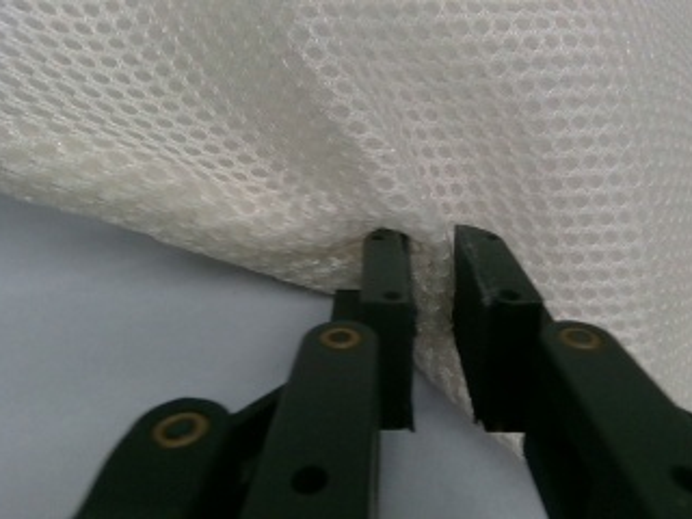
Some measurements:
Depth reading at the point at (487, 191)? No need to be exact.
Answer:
It's about 4 in away.
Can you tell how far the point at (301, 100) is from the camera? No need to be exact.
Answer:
Depth: 5 in.
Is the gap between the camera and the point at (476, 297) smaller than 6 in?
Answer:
Yes.
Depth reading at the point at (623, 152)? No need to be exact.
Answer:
It's about 5 in away.
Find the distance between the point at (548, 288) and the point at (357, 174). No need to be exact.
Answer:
roughly 2 in
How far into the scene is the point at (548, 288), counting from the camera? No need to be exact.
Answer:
I'd say 4 in.
